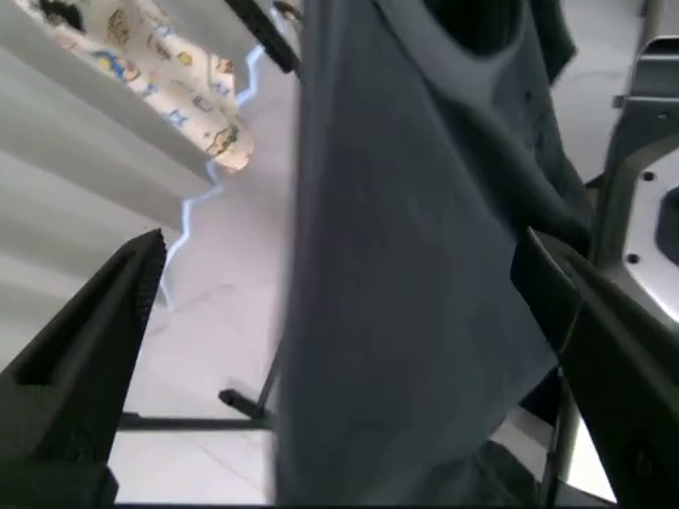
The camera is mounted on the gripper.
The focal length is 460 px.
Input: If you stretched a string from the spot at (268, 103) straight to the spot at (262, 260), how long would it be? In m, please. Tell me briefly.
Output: Around 0.57 meters.
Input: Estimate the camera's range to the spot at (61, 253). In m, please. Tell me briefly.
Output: About 1.18 meters from the camera.
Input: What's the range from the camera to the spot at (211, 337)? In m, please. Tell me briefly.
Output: About 1.32 meters from the camera.
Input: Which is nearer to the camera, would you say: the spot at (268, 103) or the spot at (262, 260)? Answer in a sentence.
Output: It's the spot at (262, 260).
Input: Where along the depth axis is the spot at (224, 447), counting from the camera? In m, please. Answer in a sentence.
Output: It's about 1.18 meters away.
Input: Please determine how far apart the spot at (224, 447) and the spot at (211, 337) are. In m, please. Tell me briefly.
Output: Just about 0.31 meters.
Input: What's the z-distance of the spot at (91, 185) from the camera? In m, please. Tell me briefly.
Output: Maybe 1.21 meters.
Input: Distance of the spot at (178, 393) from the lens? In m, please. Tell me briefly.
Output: Roughly 1.30 meters from the viewpoint.
